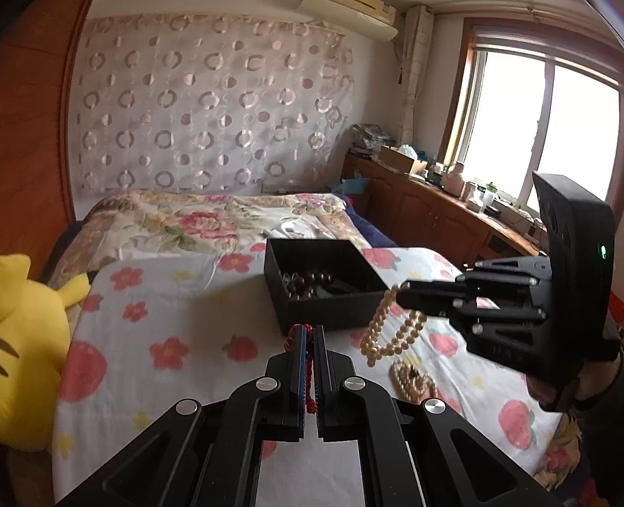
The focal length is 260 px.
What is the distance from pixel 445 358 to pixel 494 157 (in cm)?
195.7

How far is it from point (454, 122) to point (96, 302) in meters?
2.302

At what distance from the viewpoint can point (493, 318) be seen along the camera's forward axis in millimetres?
126

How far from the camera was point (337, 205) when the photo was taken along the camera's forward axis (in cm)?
142.9

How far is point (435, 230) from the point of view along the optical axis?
1515 mm

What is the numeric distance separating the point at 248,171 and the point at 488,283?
82.08 inches

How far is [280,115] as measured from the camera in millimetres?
1853

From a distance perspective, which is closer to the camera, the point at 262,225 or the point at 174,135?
the point at 262,225

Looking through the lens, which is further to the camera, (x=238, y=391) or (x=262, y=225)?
(x=262, y=225)

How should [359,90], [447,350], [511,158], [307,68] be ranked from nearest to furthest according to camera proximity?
[447,350] < [511,158] < [307,68] < [359,90]

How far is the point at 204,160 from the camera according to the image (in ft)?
5.926

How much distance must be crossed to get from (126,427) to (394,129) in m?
2.547

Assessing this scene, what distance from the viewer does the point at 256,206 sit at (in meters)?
1.300

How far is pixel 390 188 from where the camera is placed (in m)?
1.844

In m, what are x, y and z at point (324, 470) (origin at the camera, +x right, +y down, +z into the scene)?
(0.011, 0.175, 0.153)

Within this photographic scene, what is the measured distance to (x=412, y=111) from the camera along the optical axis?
1.885 metres

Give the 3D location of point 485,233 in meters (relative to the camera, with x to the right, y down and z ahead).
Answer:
(0.963, -0.125, 1.198)
